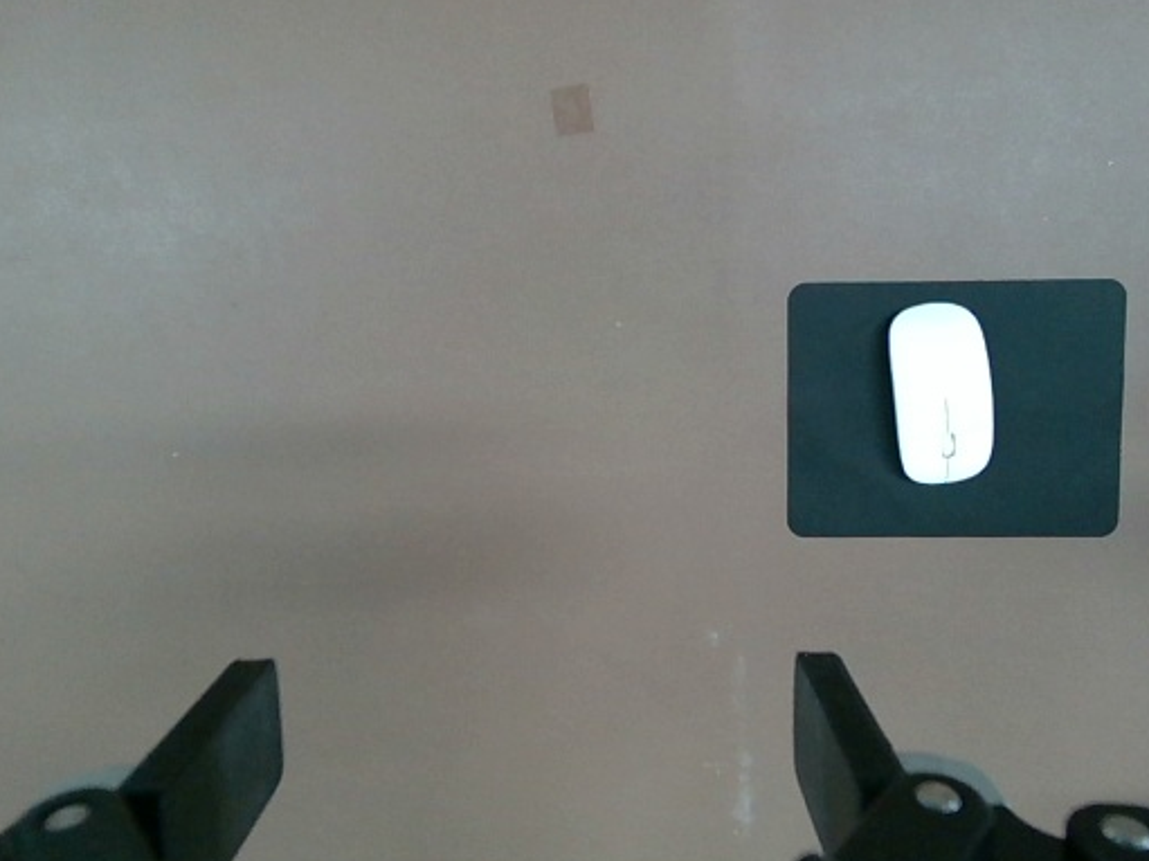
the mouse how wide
~2.3 inches
